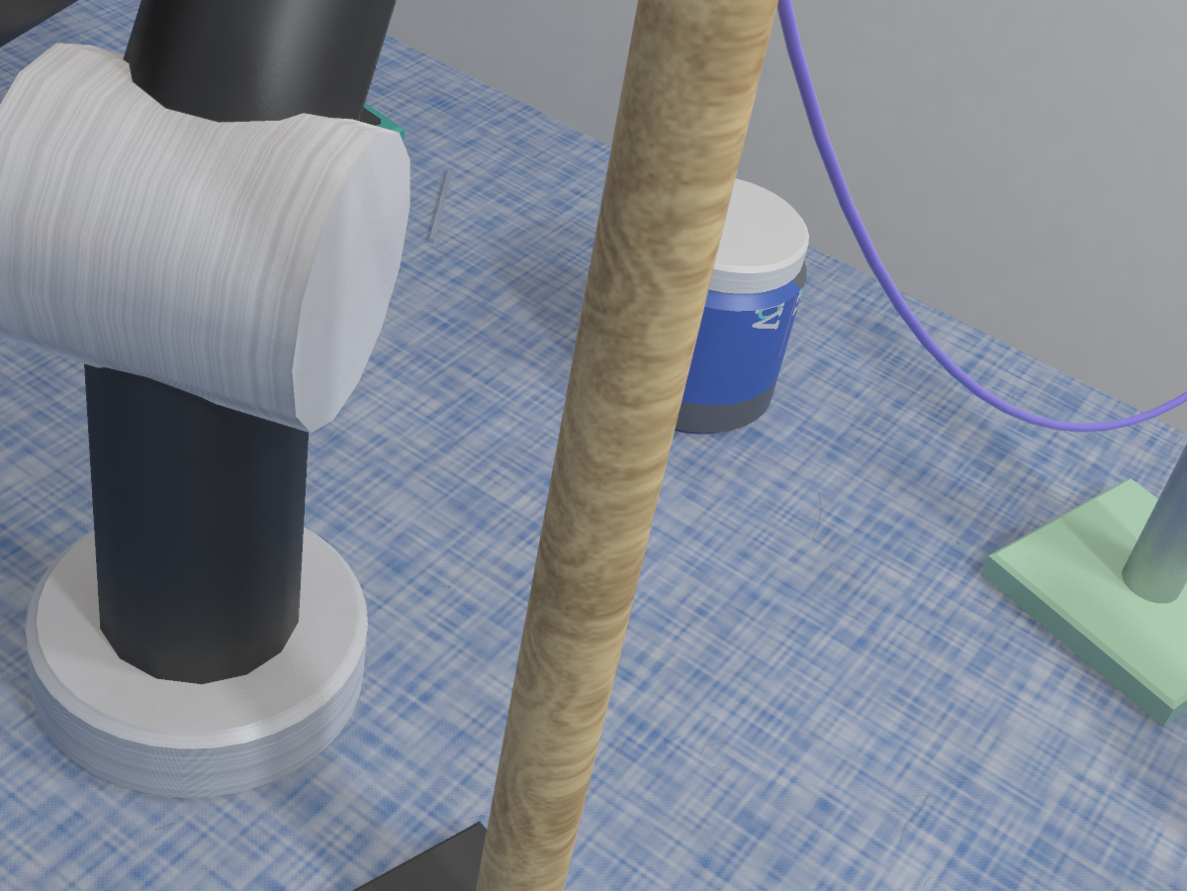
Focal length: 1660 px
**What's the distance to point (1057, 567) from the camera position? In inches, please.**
Approximately 28.6 in

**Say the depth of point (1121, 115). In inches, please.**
Approximately 41.3 in

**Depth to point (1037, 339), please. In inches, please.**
Approximately 45.8 in

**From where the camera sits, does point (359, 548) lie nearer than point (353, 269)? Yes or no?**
No

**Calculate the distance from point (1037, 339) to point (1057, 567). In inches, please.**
Approximately 18.4 in

